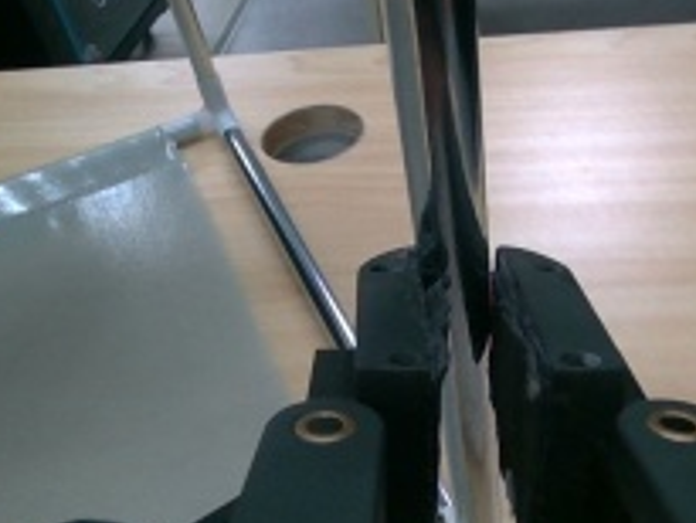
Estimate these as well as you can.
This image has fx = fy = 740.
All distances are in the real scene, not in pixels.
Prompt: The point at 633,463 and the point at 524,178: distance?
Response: 25.1 cm

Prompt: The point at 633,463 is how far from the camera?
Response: 6.6 cm

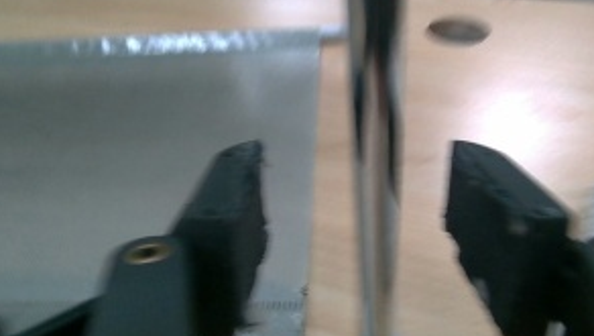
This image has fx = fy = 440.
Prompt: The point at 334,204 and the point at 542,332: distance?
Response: 15.2 cm

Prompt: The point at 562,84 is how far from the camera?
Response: 28.1 cm

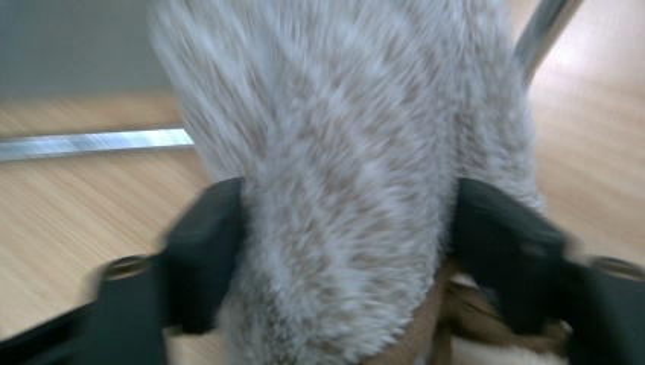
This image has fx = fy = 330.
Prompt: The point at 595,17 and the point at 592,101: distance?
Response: 5.7 cm

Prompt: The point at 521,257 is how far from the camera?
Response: 6.6 cm

